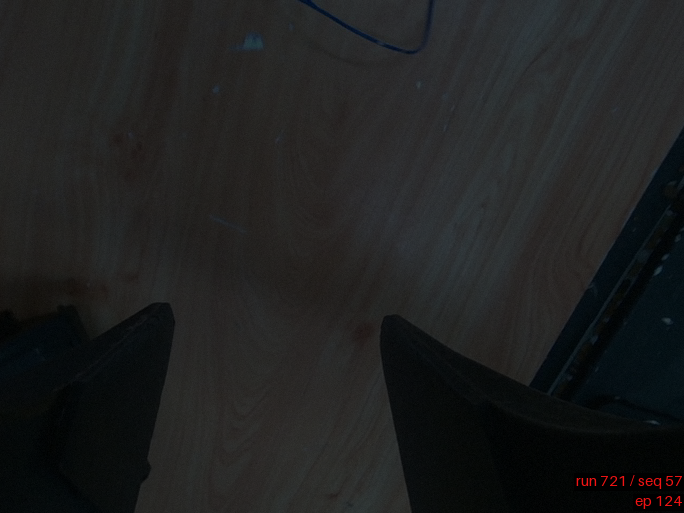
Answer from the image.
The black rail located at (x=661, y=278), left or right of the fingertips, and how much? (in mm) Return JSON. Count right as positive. {"right_mm": 224}
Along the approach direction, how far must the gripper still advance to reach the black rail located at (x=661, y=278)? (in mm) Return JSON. {"value_mm": 86}
